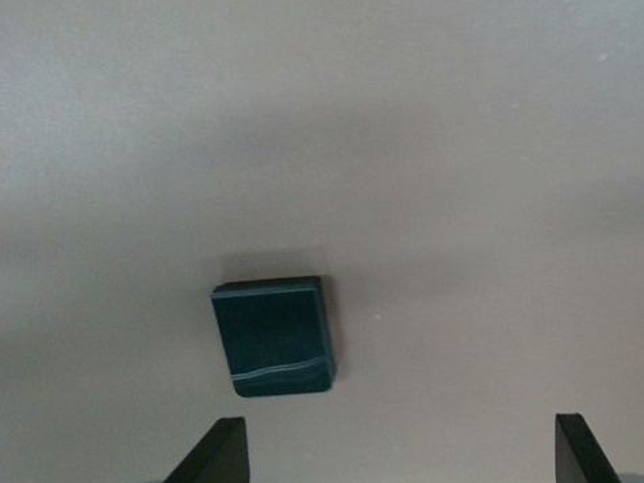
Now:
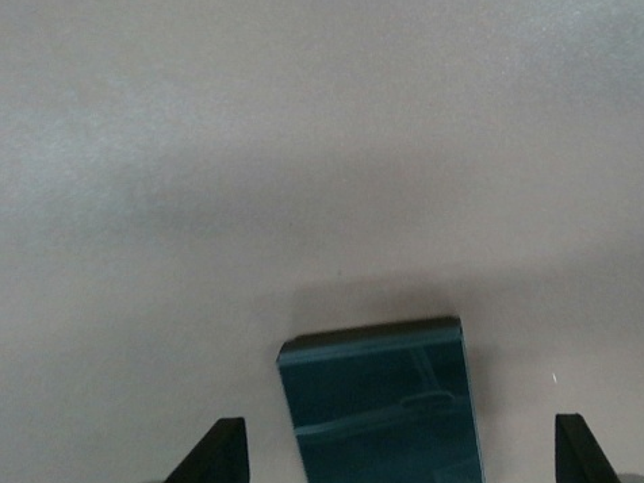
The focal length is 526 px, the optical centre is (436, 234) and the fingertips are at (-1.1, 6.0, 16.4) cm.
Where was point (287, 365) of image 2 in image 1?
[218, 298]
